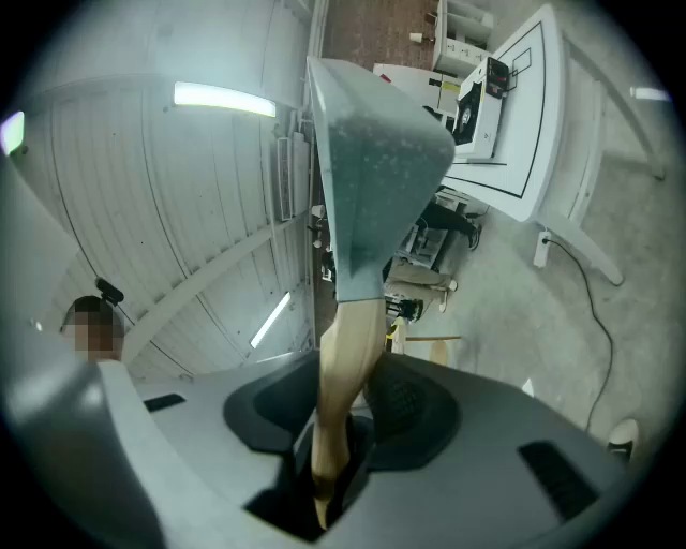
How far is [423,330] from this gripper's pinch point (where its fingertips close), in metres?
2.72

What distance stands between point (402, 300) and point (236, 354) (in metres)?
3.08

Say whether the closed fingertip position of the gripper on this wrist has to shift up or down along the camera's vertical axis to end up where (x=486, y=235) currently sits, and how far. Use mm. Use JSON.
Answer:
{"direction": "up", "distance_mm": 439}

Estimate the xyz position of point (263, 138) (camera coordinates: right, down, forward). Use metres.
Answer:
(-1.069, -1.790, 1.627)

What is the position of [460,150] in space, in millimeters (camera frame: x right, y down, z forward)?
(400, -424, 400)

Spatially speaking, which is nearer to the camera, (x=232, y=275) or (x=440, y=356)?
(x=440, y=356)

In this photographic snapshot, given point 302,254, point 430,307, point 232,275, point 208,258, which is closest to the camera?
point 208,258

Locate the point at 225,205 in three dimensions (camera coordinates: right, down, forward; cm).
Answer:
(-136.5, -79.4, 153.2)

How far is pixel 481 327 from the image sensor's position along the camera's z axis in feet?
3.53

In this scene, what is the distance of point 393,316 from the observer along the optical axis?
12.780ft

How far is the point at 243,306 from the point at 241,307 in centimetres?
5.4

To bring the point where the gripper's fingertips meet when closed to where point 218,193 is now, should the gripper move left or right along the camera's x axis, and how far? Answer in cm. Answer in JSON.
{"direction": "left", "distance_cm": 136.1}

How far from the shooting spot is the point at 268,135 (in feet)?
5.52

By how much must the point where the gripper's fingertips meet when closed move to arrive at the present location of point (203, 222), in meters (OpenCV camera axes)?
(-1.467, -0.593, 1.221)

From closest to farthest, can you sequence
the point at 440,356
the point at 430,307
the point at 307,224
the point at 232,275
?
1. the point at 440,356
2. the point at 232,275
3. the point at 430,307
4. the point at 307,224

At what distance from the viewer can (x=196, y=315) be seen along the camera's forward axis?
1.46 meters

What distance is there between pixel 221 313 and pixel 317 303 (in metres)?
2.88

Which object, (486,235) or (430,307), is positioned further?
(430,307)

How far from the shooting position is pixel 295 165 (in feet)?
6.92

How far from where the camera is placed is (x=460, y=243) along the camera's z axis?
5.739 feet

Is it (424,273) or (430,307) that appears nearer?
(424,273)

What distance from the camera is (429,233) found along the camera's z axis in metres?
2.06

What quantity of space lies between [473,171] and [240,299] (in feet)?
9.19

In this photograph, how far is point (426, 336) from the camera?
2.20 m

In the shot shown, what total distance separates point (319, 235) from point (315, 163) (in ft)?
4.22

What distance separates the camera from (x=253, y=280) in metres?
2.41

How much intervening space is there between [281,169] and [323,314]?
3868mm
